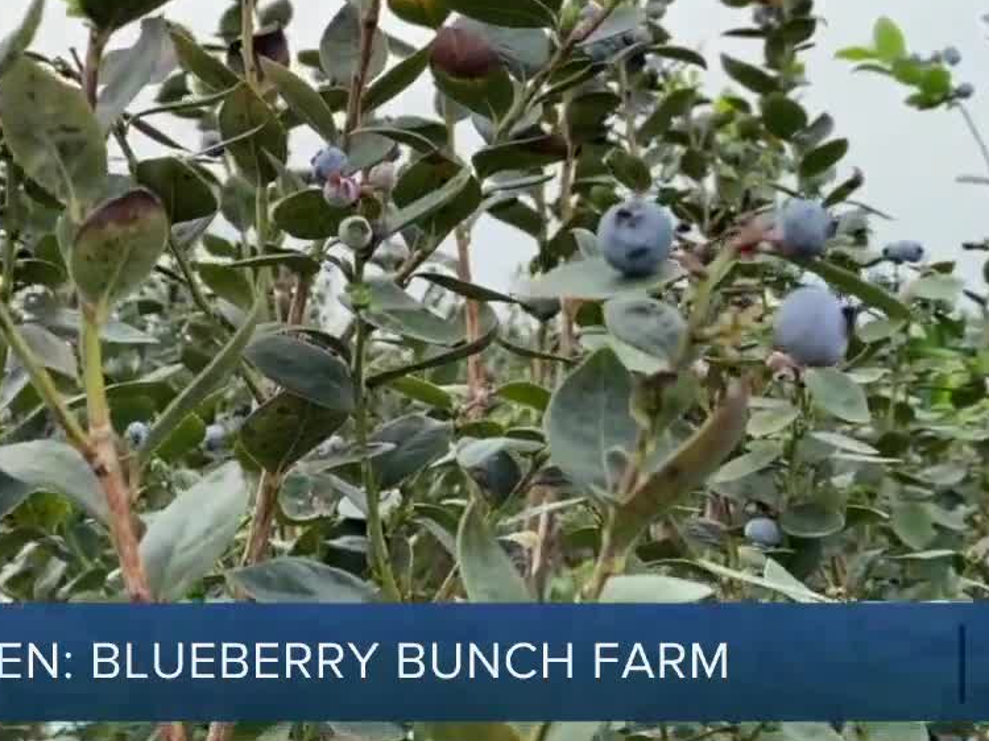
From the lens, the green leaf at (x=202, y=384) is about 315 mm away.
